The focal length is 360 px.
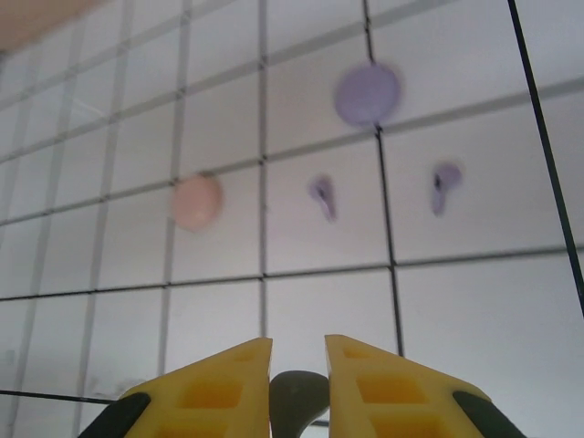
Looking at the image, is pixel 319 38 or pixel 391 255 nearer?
pixel 391 255

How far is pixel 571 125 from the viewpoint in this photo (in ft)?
0.706

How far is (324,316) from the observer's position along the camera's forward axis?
25.4 cm

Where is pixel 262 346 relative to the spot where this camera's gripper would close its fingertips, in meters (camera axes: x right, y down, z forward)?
(-0.009, -0.006, -0.010)

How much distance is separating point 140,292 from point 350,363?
0.306 metres

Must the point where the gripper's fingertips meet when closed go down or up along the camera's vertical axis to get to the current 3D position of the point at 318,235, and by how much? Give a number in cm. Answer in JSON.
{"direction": "up", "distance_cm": 2.5}

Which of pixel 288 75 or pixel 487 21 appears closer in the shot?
pixel 487 21

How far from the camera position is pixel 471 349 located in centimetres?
21.0

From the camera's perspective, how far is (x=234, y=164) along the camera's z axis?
1.061ft

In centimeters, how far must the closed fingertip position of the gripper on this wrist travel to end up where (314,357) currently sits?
16.8

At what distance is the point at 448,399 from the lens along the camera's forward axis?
0.199 feet

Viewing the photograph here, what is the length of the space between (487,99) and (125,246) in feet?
1.113

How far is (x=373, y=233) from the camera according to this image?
0.253 m

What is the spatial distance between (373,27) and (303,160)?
0.405ft

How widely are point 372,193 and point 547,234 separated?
10.8 centimetres

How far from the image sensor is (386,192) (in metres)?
0.256

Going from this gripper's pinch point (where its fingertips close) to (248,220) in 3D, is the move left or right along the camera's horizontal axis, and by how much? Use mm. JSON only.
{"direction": "left", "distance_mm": 38}

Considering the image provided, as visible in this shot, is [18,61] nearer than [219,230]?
No

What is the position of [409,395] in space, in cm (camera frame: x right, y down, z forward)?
(2.3, 3.4, 7.0)

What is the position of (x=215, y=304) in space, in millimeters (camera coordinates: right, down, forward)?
(-62, 67, 296)

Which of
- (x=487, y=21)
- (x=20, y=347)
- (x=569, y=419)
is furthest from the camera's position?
(x=20, y=347)

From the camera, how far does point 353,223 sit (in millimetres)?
261

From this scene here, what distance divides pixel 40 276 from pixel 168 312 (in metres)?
0.204

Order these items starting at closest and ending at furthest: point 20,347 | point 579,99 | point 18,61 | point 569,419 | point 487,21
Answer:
point 569,419
point 579,99
point 487,21
point 20,347
point 18,61

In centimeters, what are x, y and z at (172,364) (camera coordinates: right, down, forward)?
(-10.0, 11.9, 30.1)

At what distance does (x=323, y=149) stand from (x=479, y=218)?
124 millimetres

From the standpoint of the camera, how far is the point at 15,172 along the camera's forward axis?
1.615 ft
